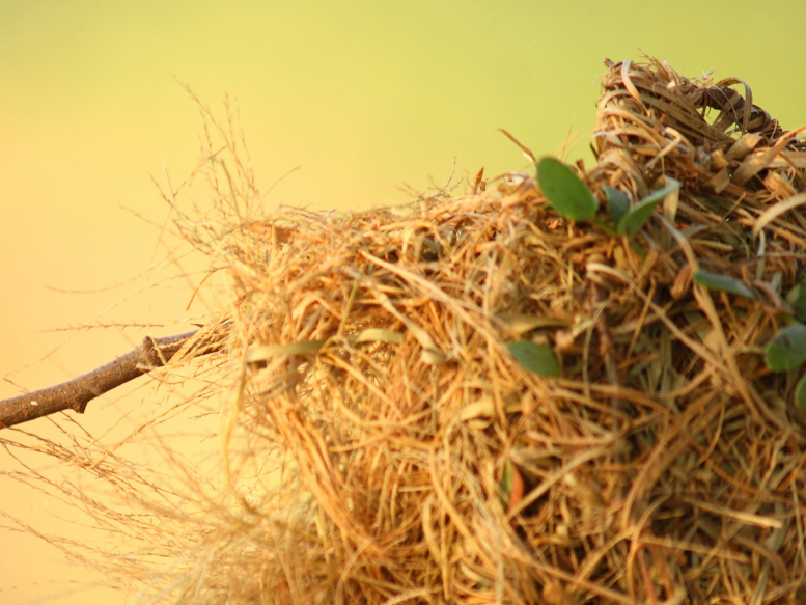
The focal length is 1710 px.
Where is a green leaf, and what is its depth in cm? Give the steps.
Location: (645, 210)
Edge pixels: (618, 234), (676, 180)
Size in pixels = sqrt((676 - 618)^2 + (234 - 180)^2) = 79 px
Physical size: about 1.3 cm
Depth = focal length * physical size / size in pixels = 1710 * 1.3 / 79 = 28.1 cm
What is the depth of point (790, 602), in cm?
28.5
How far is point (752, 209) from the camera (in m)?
0.296
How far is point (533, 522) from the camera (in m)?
0.286
